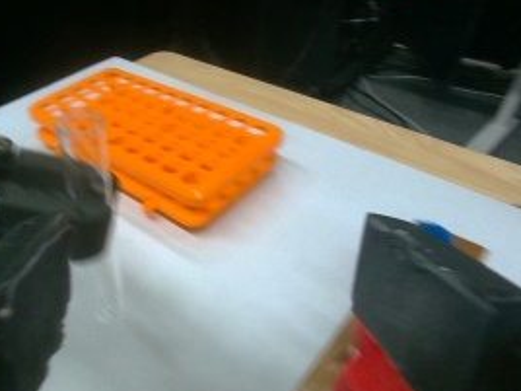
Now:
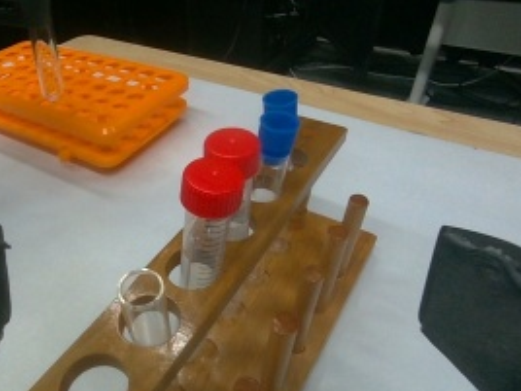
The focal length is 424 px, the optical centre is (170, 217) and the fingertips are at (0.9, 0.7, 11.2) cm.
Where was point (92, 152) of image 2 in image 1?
[178, 208]
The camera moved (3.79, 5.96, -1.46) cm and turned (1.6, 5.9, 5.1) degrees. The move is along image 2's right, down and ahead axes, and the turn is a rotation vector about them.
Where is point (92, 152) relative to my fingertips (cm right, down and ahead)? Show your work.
Match in image 1: (178, 208)
Lens distortion: small
Without the rotation = (178, 208) rotated by (-1.6, -5.9, -5.1) degrees = (134, 221)
Parallax in y = 221 - 152 = 69 px
Pixels from centre = 221 - 217 = 4 px
Depth = (focal length · move down - pixels from centre · move ahead) / parallax = (424 · 5.96 - 4 · (-1.46)) / 69 = (2527.04 - (-5.84)) / 69 = 2532.88 / 69 = 36.7 cm
Right of the camera = (x - centre x) · depth / focal length = (92 - 170) · 36.7 / 424 = -6.8 cm
Down from the camera = (y - centre y) · depth / focal length = (152 - 217) · 36.7 / 424 = -5.6 cm
Offset = (right, down, depth) - fingertips = (-6.8, -5.6, 36.7) - (0.9, 0.7, 11.2) = (-7.7, -6.3, 25.5) cm
Between the fingers? no
